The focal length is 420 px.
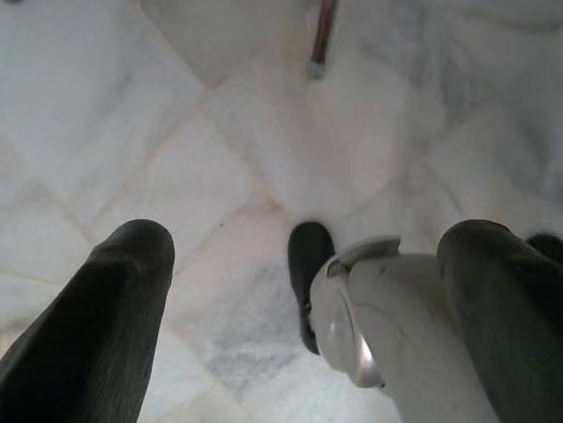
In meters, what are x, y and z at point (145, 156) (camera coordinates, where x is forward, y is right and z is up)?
(0.600, -0.199, 0.080)

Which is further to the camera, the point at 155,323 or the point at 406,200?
the point at 406,200

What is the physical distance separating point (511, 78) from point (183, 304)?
582mm

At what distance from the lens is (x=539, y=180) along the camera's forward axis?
1.979 feet

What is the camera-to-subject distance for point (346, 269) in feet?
0.98

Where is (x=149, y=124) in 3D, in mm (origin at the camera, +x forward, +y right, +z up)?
(599, -192, 126)

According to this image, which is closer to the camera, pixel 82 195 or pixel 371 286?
pixel 371 286

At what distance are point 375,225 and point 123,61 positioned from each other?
1.436 ft

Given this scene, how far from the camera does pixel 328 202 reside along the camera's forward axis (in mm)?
602

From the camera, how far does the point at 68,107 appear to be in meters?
0.60

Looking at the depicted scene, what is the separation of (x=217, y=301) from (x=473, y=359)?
542 millimetres

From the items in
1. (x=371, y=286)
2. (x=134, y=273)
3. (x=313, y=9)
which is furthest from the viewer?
(x=313, y=9)

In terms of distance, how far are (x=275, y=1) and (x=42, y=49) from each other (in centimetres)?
34.7

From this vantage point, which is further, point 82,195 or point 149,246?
point 82,195

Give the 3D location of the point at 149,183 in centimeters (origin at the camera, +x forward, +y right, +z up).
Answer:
(60.0, -19.3, 4.0)

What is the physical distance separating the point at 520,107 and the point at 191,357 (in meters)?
0.61

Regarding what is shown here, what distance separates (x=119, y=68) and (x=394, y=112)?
1.329 ft

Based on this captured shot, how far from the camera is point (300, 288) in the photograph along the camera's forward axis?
58.6 centimetres

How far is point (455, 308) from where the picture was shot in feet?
0.31

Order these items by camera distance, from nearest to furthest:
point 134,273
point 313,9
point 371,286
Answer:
1. point 134,273
2. point 371,286
3. point 313,9

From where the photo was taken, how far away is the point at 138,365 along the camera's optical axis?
0.08 meters

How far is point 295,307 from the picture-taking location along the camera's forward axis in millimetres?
603

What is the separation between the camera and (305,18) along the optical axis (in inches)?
23.49
